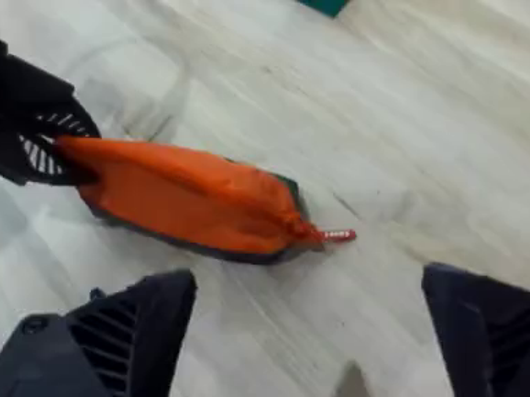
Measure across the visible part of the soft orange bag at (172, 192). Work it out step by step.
Actual span ≈ 22.7 cm
Edges: (81, 165), (331, 241)
Span in pixels = √((331 - 81)² + (241 - 165)²) = 261 px
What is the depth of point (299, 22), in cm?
52.3
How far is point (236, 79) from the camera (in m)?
0.520
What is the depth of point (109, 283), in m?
0.476
